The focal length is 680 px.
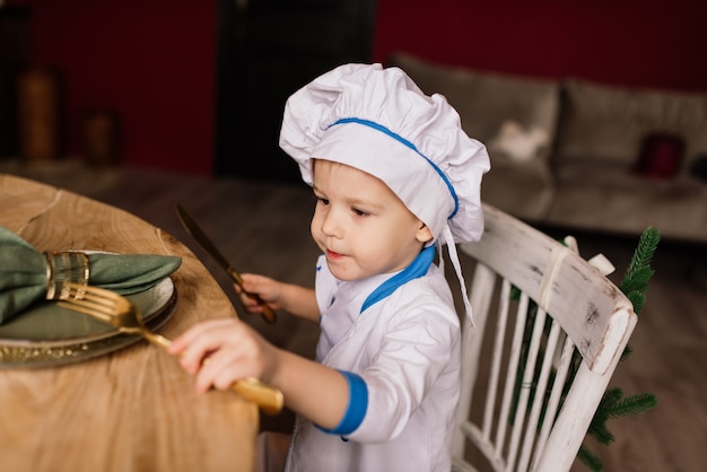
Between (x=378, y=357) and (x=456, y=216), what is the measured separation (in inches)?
10.8

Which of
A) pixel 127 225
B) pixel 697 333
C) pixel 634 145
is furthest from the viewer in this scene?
pixel 634 145

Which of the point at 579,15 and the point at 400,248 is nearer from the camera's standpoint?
the point at 400,248

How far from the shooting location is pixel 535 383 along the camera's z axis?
102cm

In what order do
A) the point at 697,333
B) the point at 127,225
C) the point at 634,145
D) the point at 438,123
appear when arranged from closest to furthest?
1. the point at 438,123
2. the point at 127,225
3. the point at 697,333
4. the point at 634,145

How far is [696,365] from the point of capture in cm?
278

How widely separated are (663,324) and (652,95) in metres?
1.80

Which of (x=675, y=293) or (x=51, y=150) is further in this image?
(x=51, y=150)

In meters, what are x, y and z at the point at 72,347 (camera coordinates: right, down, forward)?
(-0.29, 0.11, 0.69)

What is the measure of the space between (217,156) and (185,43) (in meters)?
0.81

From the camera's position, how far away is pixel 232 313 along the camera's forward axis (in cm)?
84

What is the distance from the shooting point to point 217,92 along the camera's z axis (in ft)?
15.7

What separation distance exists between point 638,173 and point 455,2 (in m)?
1.69

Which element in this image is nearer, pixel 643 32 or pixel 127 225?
pixel 127 225

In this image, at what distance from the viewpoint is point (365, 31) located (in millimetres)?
4664

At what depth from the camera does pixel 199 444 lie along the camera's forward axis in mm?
597

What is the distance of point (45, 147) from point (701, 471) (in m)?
4.36

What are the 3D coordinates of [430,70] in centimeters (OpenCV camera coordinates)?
(49, -105, 429)

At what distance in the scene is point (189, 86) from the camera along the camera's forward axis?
482 cm

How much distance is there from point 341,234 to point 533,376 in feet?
1.20

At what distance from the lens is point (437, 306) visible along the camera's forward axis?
2.83 ft

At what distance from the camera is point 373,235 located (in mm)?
885

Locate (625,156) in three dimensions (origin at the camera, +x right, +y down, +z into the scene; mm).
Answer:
(1709, -501, 4262)
